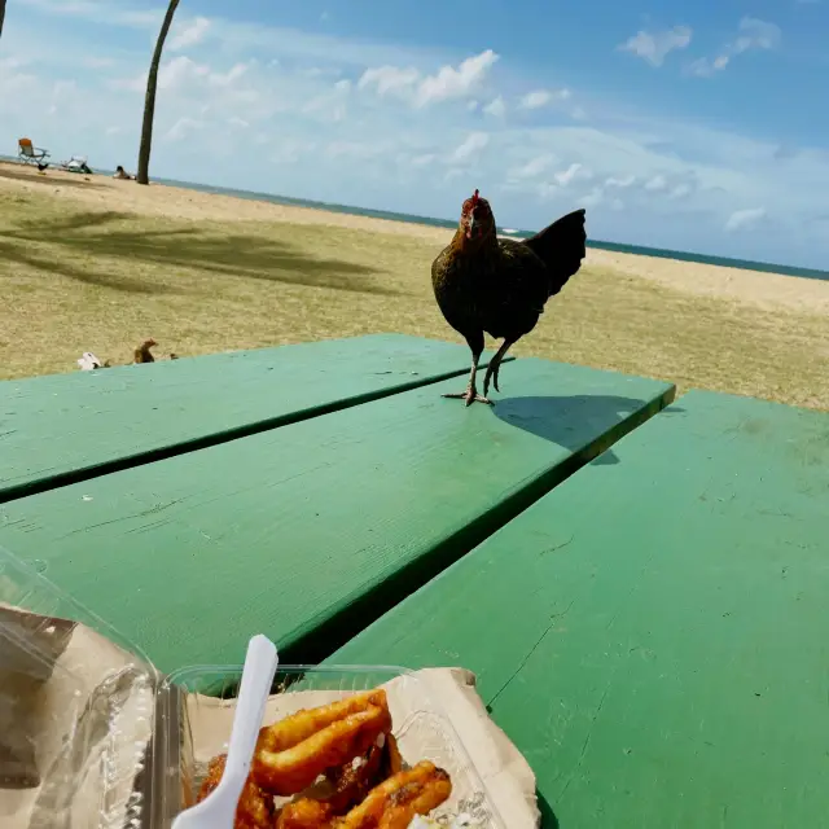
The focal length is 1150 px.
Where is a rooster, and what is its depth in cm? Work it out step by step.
Pixel: (501, 281)
Endpoints: (444, 395), (574, 211)
Size in the image = √((574 - 444)² + (395 - 211)²) = 225 px
Actual size ≈ 36.0 cm
Depth = focal length · actual size / size in the image = 1150 · 36.0 / 225 = 184.0 cm
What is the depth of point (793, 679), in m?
1.170
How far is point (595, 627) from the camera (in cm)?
120.5
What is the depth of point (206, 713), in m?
1.034
